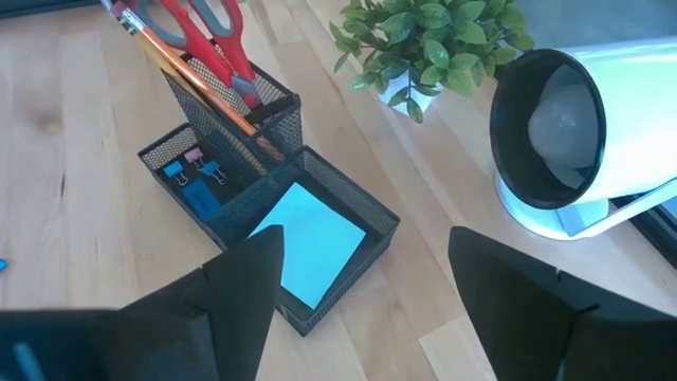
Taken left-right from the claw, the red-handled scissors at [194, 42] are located 11.8 centimeters left.
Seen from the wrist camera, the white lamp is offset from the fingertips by 15.3 centimeters right.
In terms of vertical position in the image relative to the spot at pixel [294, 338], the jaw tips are further up.
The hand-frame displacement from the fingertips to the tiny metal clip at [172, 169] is 16.5 centimeters left, 3.9 centimeters down and 21.0 centimeters forward.
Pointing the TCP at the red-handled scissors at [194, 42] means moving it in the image up.
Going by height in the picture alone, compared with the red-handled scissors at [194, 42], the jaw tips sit lower.
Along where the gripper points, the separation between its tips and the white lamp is 13.0 centimeters.
